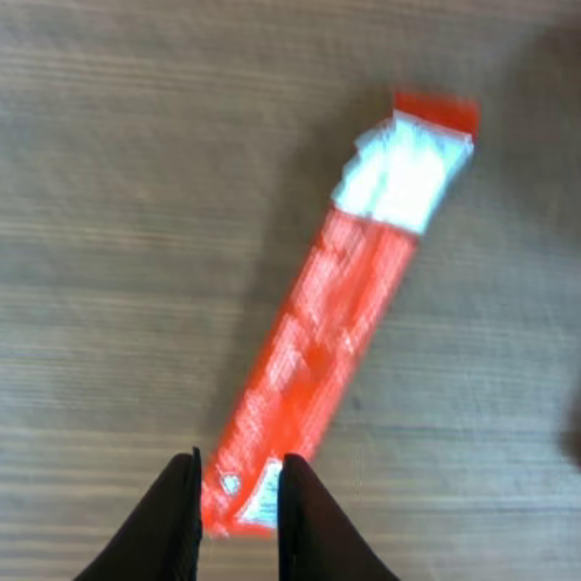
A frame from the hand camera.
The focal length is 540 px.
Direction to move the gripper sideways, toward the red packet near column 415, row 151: right.
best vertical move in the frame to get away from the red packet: down
